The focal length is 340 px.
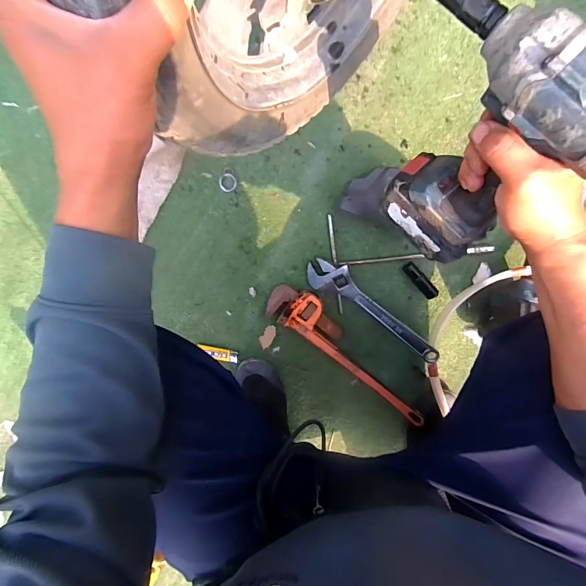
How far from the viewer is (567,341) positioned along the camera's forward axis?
0.306 m

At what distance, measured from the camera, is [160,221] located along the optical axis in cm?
62.3

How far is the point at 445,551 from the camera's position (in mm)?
251

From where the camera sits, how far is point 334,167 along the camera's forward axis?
23.58 inches

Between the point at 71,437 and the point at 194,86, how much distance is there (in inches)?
10.40

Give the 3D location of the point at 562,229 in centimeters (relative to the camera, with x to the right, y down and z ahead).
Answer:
(22.1, -5.3, 27.9)

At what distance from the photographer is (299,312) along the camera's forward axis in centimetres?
62.1

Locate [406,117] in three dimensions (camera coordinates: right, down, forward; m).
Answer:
(0.195, -0.301, 0.583)

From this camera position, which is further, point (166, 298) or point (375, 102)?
point (166, 298)

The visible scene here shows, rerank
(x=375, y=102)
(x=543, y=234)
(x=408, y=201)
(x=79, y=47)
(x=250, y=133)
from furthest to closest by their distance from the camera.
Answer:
1. (x=375, y=102)
2. (x=408, y=201)
3. (x=250, y=133)
4. (x=543, y=234)
5. (x=79, y=47)

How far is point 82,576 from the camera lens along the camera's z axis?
18.5 centimetres

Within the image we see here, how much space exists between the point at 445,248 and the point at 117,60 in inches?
14.14

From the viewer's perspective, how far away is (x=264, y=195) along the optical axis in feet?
1.991

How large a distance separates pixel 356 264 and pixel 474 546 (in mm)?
440

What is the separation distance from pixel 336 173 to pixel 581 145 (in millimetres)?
410

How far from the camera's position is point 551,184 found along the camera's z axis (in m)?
0.263

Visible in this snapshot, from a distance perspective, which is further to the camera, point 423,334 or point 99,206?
point 423,334

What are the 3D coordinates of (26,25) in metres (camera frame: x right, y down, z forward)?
(-0.140, -0.141, 0.178)

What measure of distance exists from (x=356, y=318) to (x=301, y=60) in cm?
42.1

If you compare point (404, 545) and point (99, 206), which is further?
point (404, 545)

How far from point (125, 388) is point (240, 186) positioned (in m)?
0.447

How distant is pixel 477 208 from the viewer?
35.2cm

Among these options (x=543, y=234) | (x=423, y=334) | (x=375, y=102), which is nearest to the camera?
(x=543, y=234)
